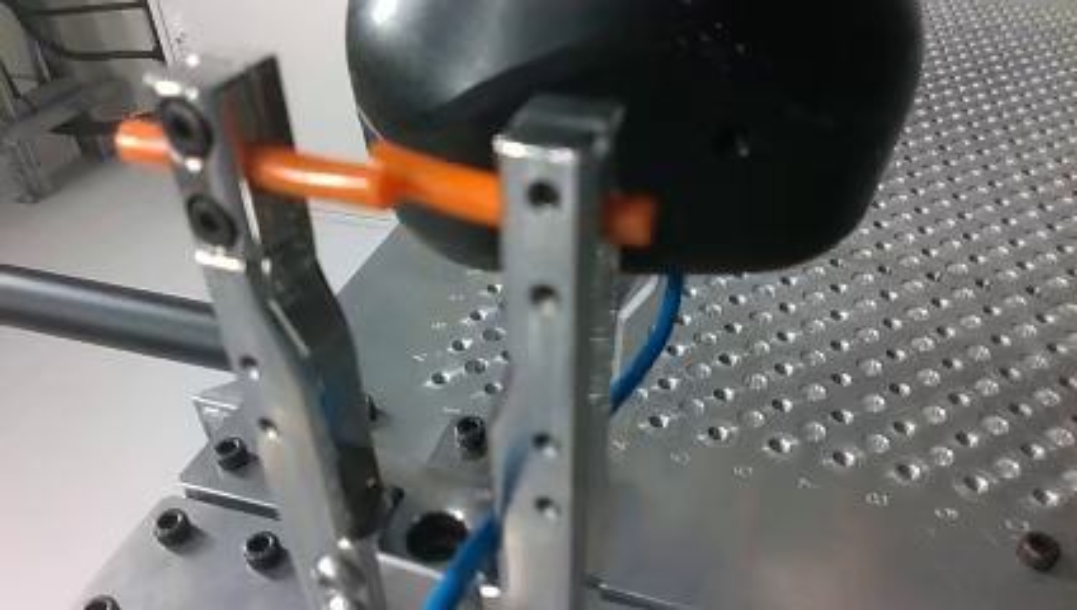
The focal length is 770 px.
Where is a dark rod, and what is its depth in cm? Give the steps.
Pixel: (102, 311)
Edge pixels: (109, 347), (122, 285)
Size in pixels = √((122 − 109)² + (347 − 285)²) = 63 px
Actual size ≈ 3.0 cm
Depth = focal length × actual size / size in pixels = 770 × 3.0 / 63 = 36.7 cm
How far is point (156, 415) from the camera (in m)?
1.301
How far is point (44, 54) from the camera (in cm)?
183.2
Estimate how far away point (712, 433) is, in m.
0.262
